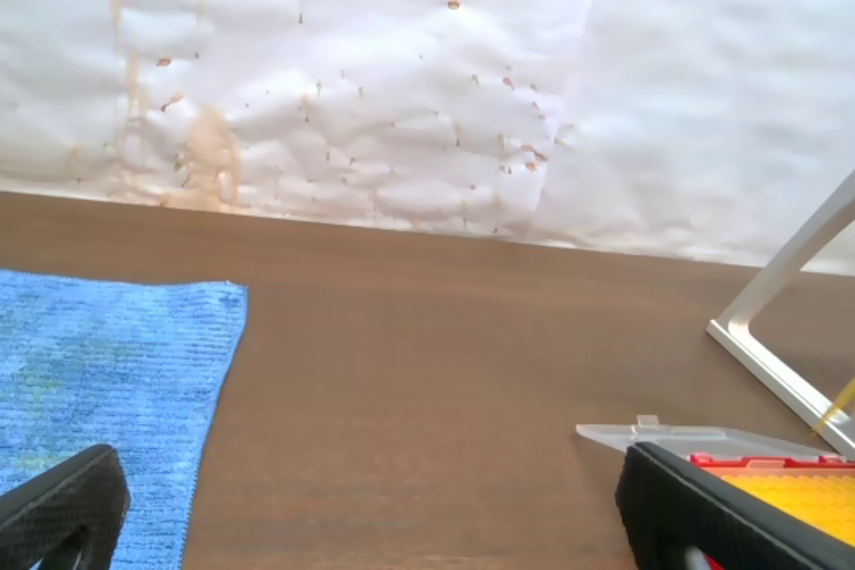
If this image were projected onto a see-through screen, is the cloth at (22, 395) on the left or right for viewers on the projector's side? Left.
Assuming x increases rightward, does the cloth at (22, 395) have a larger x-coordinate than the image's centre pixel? No.
